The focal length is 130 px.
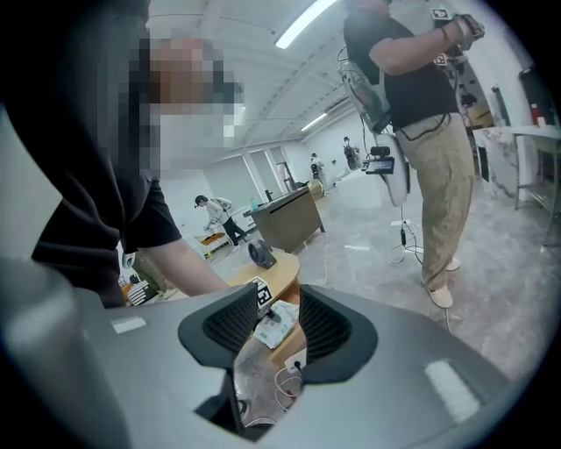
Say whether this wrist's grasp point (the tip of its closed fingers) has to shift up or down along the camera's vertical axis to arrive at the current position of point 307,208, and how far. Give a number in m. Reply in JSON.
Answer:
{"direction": "up", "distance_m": 0.208}

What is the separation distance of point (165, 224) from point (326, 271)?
127.0 centimetres

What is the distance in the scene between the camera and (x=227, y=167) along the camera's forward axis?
154.61 inches

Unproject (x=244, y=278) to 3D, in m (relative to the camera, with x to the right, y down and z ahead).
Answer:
(-0.222, 0.381, 0.807)

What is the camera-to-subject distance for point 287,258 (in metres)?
0.844

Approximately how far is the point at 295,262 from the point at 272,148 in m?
5.232

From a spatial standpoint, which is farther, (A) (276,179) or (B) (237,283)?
(A) (276,179)

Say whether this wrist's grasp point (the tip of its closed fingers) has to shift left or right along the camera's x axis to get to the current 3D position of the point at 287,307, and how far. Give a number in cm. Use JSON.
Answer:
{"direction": "right", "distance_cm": 4.6}

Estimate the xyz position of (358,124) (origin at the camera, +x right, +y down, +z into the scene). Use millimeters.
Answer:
(2647, -3144, 3398)

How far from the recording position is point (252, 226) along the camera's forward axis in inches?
148.58

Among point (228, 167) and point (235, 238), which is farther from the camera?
point (228, 167)

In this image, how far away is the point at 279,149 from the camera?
514.0 cm

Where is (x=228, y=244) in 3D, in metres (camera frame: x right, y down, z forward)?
(-1.471, 0.720, 3.738)

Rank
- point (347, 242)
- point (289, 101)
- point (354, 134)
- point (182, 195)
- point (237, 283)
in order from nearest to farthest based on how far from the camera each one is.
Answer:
point (237, 283), point (347, 242), point (289, 101), point (182, 195), point (354, 134)

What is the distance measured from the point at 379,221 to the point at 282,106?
135.37 inches

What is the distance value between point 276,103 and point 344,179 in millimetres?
2264

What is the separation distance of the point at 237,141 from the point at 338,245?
13.881 ft

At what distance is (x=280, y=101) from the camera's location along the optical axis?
2.328 m

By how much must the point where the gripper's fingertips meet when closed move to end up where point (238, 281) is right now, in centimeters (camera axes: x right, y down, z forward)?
(-25.0, 34.7, 69.6)

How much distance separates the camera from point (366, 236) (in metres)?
1.362

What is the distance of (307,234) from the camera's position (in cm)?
171.3

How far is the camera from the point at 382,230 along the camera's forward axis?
130.1cm

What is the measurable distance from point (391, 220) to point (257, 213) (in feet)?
5.503

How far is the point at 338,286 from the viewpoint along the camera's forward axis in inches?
37.59

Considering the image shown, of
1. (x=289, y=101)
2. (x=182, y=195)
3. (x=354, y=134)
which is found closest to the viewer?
(x=289, y=101)

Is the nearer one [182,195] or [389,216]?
[389,216]

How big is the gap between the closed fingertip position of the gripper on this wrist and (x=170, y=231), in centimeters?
31.1
